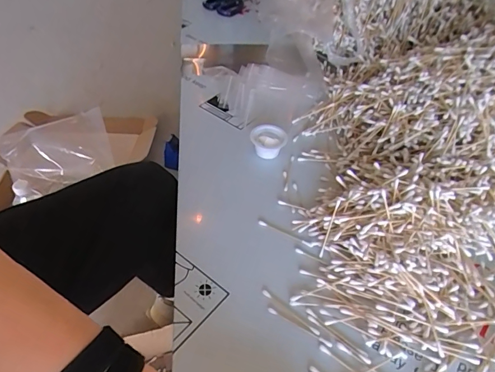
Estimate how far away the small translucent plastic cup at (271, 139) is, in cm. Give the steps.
Opposite edges: (250, 139), (287, 139)
True size: about 5.6 cm
Size in pixels = 287 - 250 = 37 px
Focal length: about 380 px
Distance from the camera = focal length * true size / size in pixels = 380 * 5.6 / 37 = 57.5 cm
